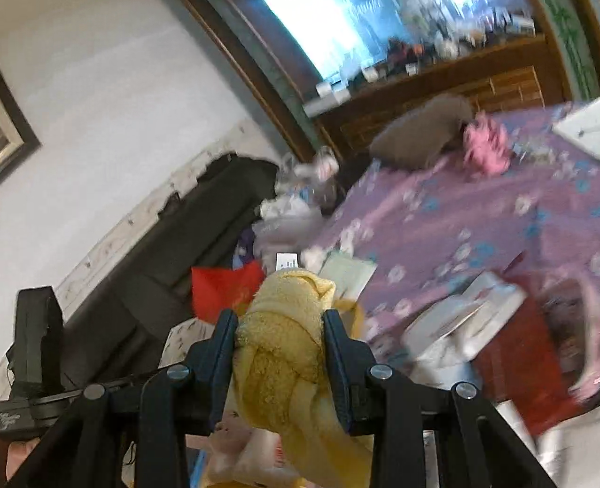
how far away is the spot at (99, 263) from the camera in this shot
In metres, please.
1.082 m
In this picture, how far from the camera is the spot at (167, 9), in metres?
1.259 m
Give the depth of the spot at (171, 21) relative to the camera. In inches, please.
50.5 in
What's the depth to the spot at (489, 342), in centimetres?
18.6 cm
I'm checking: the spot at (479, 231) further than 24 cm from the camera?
Yes
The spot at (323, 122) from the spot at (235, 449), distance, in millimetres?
1426 mm
